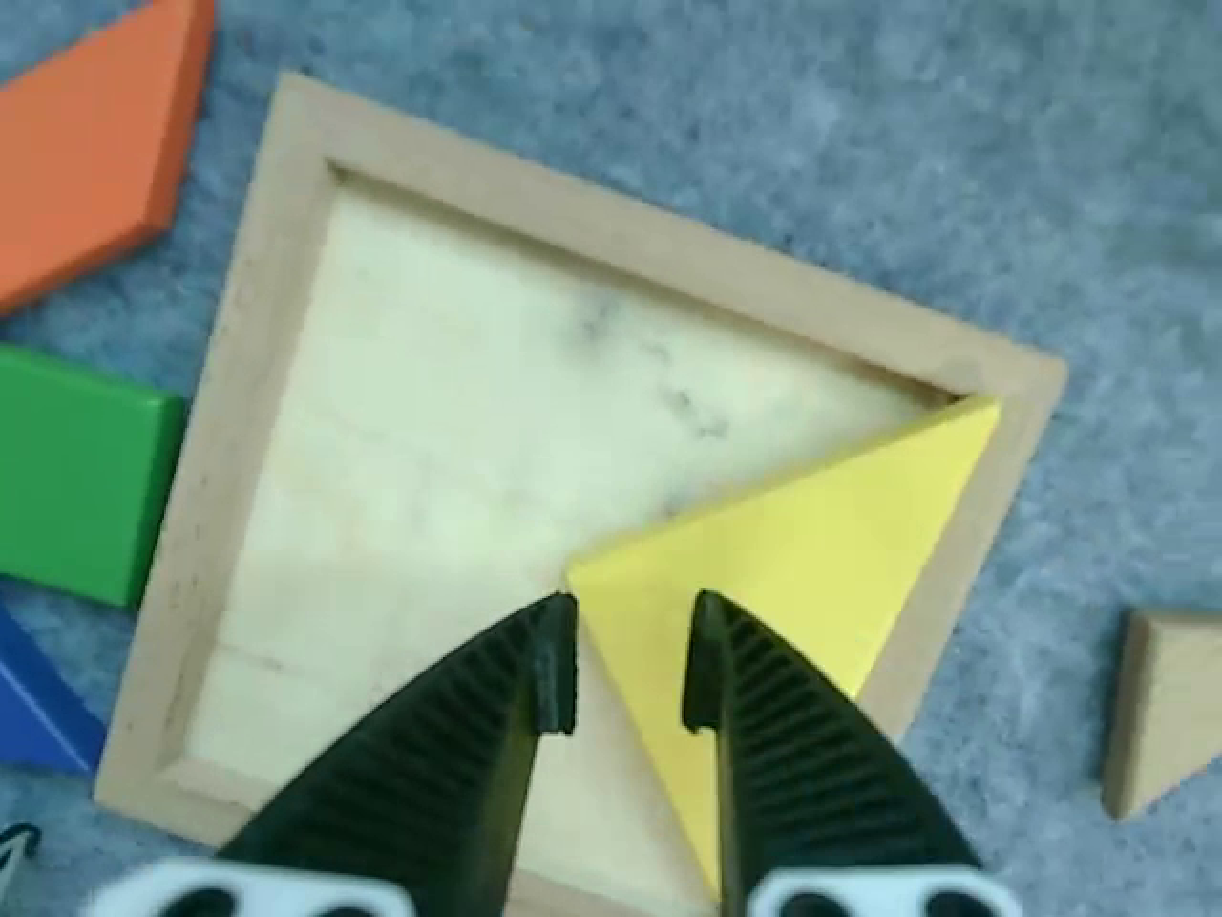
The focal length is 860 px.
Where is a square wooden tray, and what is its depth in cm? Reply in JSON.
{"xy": [631, 239], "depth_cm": 12.4}
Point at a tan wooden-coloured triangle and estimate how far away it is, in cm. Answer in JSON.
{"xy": [1165, 707], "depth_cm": 13.3}
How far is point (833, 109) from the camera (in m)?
0.128
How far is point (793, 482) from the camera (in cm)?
12.7
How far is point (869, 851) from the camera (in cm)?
7.8
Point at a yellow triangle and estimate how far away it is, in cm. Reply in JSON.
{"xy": [802, 556], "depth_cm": 12.8}
